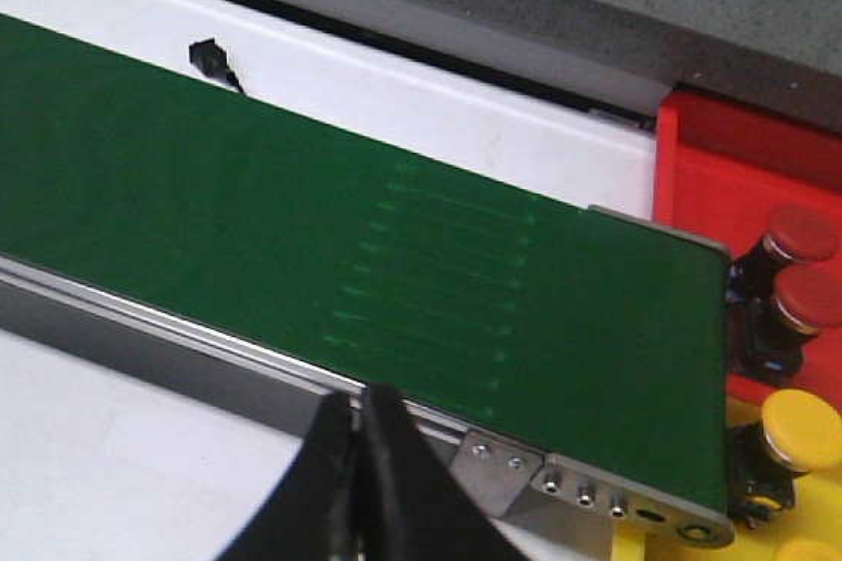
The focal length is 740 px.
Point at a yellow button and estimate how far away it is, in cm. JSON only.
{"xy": [803, 427], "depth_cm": 32.3}
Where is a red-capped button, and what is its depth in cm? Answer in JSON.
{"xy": [800, 230], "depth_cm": 40.2}
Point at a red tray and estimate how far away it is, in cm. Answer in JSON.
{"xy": [732, 162], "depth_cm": 54.5}
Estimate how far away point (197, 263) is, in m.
0.34
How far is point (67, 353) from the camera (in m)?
0.38
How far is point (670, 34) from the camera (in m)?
0.49
